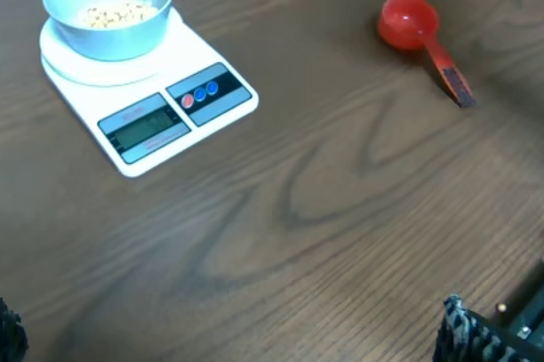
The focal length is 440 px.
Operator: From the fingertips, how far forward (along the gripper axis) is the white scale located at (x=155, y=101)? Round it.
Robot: Roughly 33 cm ahead of the tips.
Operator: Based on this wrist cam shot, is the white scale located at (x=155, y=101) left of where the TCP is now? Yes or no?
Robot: Yes.
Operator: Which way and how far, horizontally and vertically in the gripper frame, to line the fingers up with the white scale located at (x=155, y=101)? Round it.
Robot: It's 7 cm left and 4 cm down in the gripper's frame.
